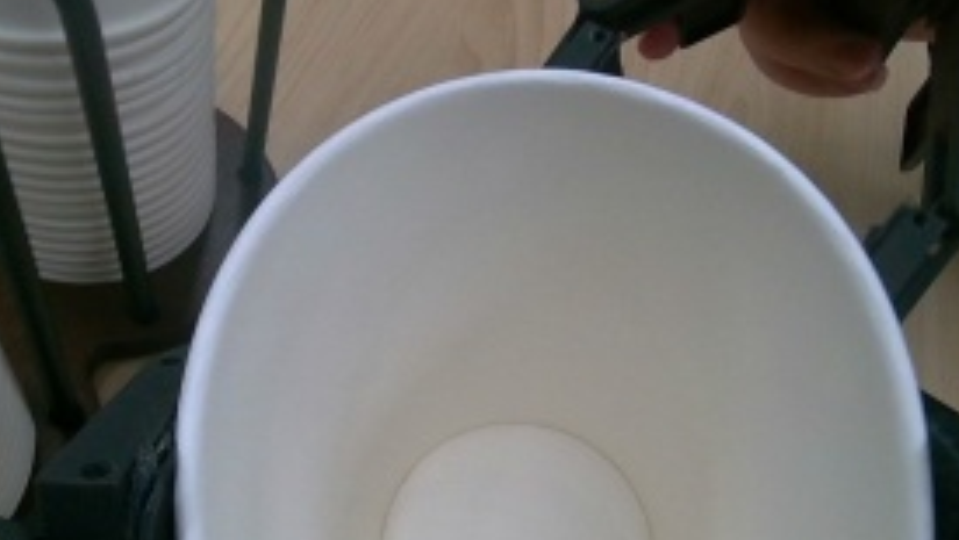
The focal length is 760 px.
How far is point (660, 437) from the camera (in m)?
0.109
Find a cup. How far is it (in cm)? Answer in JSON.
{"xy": [559, 412], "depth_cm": 12.9}
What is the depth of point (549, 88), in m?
0.076
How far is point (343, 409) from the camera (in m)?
0.099
